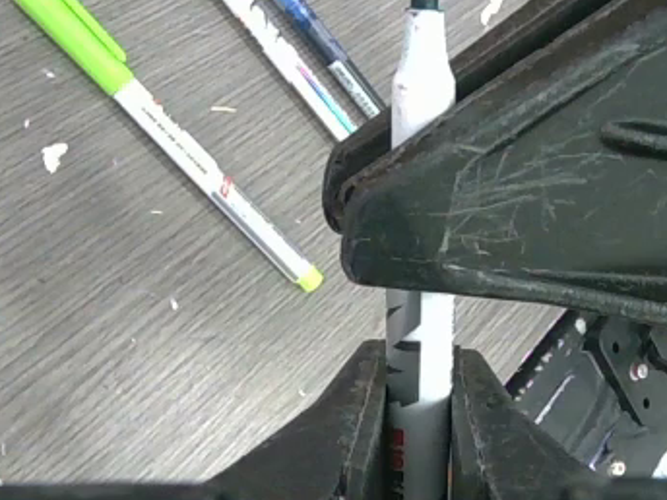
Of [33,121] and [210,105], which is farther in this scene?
[210,105]

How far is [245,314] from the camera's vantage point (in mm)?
290

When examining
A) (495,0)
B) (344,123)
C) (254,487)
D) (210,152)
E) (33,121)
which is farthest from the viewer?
(495,0)

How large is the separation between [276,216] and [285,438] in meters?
0.211

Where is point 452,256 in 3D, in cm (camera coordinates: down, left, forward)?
(0.1, -1.5, 9.5)

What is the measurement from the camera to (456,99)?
0.105 m

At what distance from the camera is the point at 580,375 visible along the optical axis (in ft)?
1.275

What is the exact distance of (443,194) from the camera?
0.301 feet

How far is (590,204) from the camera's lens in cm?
9.5

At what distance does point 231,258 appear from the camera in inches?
11.43

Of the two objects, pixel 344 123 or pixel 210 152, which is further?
pixel 344 123

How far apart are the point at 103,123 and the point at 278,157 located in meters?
0.067

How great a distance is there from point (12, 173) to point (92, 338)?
5.8 centimetres

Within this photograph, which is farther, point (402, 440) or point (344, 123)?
point (344, 123)

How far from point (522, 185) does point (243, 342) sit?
0.208 meters

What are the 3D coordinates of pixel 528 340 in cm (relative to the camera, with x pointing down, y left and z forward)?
(4.5, -9.8, 37.1)

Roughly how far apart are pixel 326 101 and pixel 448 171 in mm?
226

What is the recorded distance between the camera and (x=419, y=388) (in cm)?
10.8

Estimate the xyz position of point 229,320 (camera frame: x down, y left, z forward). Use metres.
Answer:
(0.026, 0.038, 0.287)

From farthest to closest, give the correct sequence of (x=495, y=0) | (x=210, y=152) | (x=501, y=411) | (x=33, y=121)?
(x=495, y=0) → (x=210, y=152) → (x=33, y=121) → (x=501, y=411)

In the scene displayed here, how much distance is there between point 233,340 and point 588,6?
0.685ft

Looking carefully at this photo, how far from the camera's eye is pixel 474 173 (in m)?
0.091

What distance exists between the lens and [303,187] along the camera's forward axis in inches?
12.24
